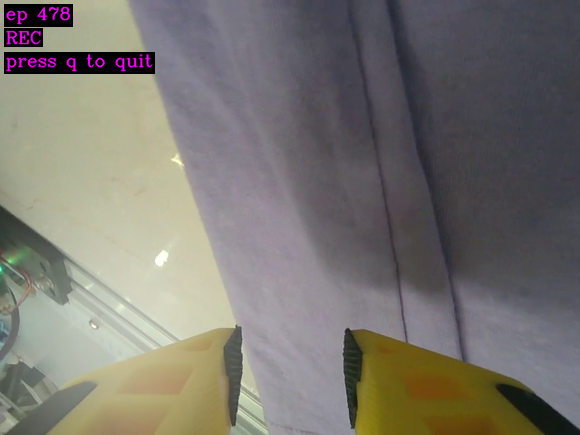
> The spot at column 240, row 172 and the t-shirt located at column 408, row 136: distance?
5.7 cm
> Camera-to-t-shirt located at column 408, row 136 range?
8.4 cm
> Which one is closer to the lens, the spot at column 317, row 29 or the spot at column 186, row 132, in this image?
the spot at column 317, row 29
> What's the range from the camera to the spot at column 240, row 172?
12.0 cm
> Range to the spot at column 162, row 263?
18.4 cm
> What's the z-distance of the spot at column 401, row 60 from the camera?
7.6 cm
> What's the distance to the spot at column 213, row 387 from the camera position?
6.5 cm
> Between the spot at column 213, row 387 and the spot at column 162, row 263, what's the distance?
12.9 cm
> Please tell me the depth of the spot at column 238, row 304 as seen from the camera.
17.0 cm
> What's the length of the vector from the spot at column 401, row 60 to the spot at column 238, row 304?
12.9 cm
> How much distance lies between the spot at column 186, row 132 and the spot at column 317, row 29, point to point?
6.0 cm
